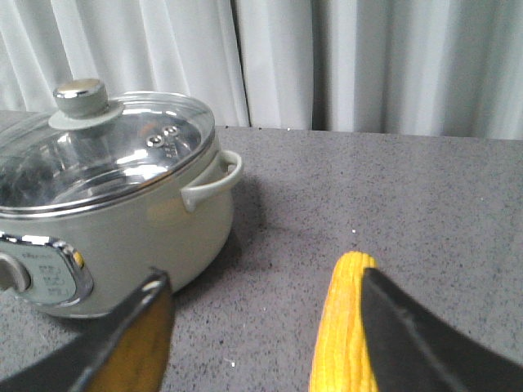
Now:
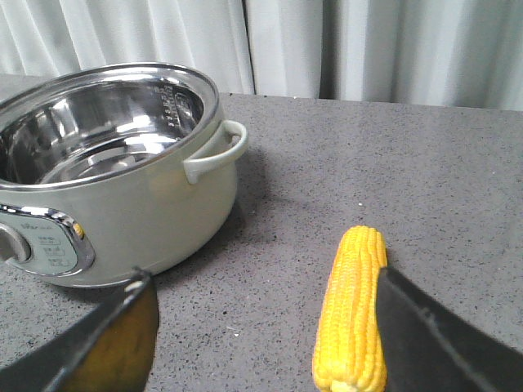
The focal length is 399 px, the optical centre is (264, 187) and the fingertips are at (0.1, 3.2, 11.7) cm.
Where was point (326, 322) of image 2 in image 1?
[321, 348]
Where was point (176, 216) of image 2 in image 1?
[173, 244]
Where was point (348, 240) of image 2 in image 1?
[342, 265]
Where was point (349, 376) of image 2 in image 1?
out of view
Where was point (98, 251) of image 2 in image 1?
[97, 279]
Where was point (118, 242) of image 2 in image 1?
[117, 270]
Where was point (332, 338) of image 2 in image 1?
[327, 364]
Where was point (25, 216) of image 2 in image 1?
[26, 245]
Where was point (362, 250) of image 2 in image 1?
[355, 275]
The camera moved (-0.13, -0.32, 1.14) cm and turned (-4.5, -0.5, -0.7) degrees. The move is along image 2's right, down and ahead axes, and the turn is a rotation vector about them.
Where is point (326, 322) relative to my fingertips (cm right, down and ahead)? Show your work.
In image 1: (321, 348)
Lens distortion: small
Corrected for the turn = (321, 348) rotated by (4.5, 0.5, 0.7) degrees = (321, 313)
Parallax in y = 313 − 322 = -9 px, too small to triangulate
Depth by eye ≈ 29.0 cm
Right of the camera ≈ 4.4 cm
Down from the camera ≈ 9.7 cm
From the fingertips = (right, down, depth) − fingertips = (4.4, 9.7, 29.0) − (0.1, 3.2, 11.7) = (4.3, 6.5, 17.3) cm
Is that point where the fingertips would close? no
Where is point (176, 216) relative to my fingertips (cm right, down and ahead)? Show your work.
In image 1: (173, 244)
Lens distortion: small
Corrected for the turn = (173, 244) rotated by (4.5, 0.5, 0.7) degrees = (177, 211)
Parallax in y = 211 − 216 = -5 px, too small to triangulate
Depth by eye ≈ 34.8 cm
Right of the camera = (x − centre x) × depth ÷ focal length = (176 − 264) × 34.8 ÷ 399 = -7.7 cm
Down from the camera = (y − centre y) × depth ÷ focal length = (216 − 187) × 34.8 ÷ 399 = 2.5 cm
From the fingertips = (right, down, depth) − fingertips = (-7.7, 2.5, 34.8) − (0.1, 3.2, 11.7) = (-7.8, -0.7, 23.1) cm
Is that point where the fingertips would close? no
